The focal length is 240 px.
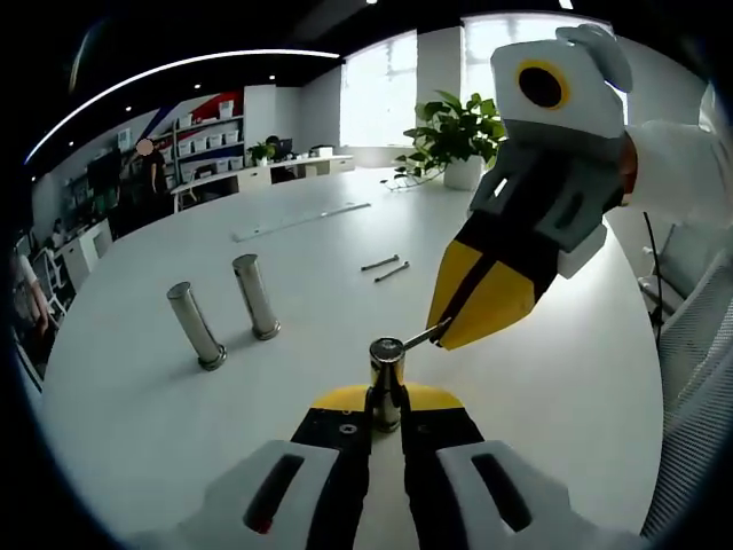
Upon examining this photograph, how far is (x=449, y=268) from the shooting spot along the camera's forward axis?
0.383 ft

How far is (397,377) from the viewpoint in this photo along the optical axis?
92 mm

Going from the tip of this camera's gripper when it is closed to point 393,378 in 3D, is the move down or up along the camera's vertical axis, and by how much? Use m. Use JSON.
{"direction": "up", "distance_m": 0.019}

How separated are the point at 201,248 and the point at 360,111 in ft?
12.796

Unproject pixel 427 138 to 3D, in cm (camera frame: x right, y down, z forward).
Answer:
(15.1, -46.4, 69.0)

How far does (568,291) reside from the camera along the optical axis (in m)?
0.237

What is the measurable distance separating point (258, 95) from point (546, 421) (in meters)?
5.827

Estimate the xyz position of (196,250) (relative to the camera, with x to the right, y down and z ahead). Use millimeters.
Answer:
(-320, -51, 327)

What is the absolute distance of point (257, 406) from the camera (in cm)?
12.3

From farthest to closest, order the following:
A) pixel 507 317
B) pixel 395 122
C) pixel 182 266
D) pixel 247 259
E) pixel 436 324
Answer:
1. pixel 395 122
2. pixel 182 266
3. pixel 247 259
4. pixel 436 324
5. pixel 507 317

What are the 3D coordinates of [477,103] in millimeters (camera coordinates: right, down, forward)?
(314, -581, 600)

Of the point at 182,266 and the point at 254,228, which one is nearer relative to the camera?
the point at 182,266

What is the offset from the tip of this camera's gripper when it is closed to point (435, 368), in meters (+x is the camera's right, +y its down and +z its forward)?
(0.034, 0.002, 0.041)

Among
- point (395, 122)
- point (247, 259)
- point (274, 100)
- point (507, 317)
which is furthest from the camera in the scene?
point (274, 100)

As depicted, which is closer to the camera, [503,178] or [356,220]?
[503,178]

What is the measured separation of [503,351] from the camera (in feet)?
0.547

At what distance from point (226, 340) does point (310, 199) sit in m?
0.482

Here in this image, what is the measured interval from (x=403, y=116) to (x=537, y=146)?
132.16 inches

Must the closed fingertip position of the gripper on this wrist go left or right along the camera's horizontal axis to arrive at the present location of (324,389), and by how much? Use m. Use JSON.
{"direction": "left", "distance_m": 0.040}

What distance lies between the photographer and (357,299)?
0.223 m

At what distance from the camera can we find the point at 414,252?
1.025 ft

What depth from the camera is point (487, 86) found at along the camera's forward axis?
173.9 centimetres

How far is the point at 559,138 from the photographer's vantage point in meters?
0.087

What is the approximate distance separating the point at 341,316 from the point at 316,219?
290mm

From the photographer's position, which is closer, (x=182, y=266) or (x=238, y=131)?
(x=182, y=266)

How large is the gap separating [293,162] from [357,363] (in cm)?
319.2

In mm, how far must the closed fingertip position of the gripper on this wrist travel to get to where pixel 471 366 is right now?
73
